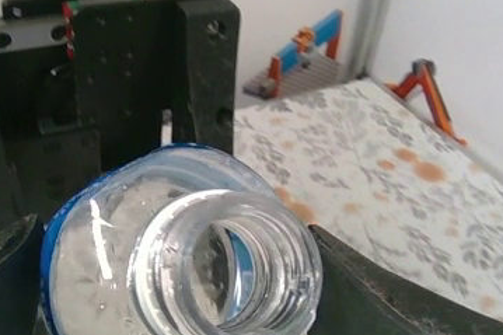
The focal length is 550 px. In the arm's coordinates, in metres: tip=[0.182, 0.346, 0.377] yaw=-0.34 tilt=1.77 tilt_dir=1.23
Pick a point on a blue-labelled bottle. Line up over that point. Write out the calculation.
Blue-labelled bottle: at (184, 276)
Going straight down, the gripper lands: below the image
Error right in the image: about 0.003 m
Error up in the image: about -0.038 m, after correcting for the viewing angle (in raw pixels, the point is above the landing spot)
Image right, in the arm's axes = (cos(yaw), sin(yaw)) = (cos(-0.34), sin(-0.34)) = (0.943, -0.333)
Image up, in the arm's axes = (-sin(yaw), cos(yaw)) = (0.333, 0.943)
Move = error right * image right + error up * image up = 0.003 * (0.943, -0.333) + (-0.038) * (0.333, 0.943) = (-0.010, -0.037) m
Target = tip + move = (0.182, 0.346) + (-0.010, -0.037) = (0.172, 0.309) m
Length of the move = sqrt((-0.010)^2 + (-0.037)^2) = 0.038 m
Lined up to begin with (within 0.02 m)? 0.038 >= 0.02, so no
